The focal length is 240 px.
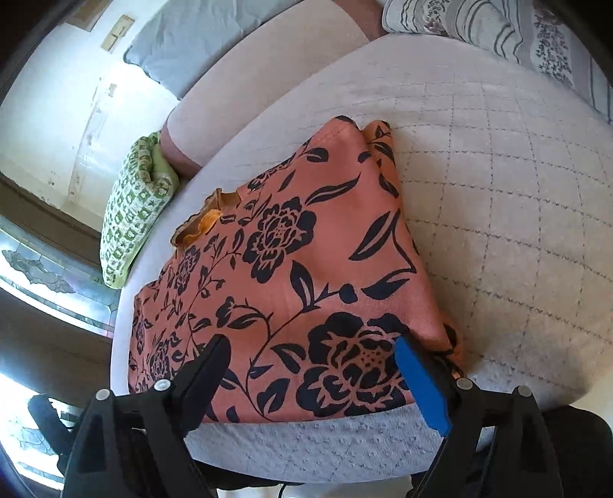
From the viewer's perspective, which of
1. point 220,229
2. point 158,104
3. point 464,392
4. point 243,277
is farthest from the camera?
point 158,104

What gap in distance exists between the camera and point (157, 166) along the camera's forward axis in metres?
0.568

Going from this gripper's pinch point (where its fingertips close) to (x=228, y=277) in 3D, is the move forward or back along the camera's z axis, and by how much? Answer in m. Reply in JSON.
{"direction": "forward", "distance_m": 0.070}

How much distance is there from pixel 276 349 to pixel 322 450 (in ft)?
0.251

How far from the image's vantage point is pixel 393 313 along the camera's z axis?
0.349 ft

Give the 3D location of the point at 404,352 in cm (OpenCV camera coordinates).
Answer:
(4.0, 3.6, 9.2)

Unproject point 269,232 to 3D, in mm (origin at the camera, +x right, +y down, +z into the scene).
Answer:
(-34, -29, 188)

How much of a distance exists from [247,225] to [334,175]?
97 mm

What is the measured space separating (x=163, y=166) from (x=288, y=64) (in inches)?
18.37

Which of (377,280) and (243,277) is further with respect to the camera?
(243,277)

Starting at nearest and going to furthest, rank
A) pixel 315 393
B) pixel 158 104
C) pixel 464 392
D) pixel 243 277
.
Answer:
pixel 464 392
pixel 315 393
pixel 243 277
pixel 158 104

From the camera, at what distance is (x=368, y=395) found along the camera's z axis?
10.1cm

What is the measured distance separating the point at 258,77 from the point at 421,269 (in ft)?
2.029

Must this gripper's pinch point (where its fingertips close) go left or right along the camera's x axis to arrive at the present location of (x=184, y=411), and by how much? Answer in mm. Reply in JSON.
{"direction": "left", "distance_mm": 44}

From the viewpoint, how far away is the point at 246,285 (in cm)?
17.8

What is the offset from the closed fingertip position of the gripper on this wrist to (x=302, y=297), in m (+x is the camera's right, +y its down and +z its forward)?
(-0.006, -0.019, 0.010)

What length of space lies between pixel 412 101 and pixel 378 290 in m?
0.206

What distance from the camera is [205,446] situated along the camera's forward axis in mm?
177

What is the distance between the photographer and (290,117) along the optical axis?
0.341 meters

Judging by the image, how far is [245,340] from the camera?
15.1 centimetres

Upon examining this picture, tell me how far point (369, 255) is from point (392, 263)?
0.048 ft

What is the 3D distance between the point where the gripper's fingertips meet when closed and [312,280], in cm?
3.0

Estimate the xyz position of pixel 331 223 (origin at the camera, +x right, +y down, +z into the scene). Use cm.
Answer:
(1.3, -2.8, 14.7)

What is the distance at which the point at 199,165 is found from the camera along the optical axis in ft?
1.975

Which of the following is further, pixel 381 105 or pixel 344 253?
pixel 381 105

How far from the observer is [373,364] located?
105 millimetres
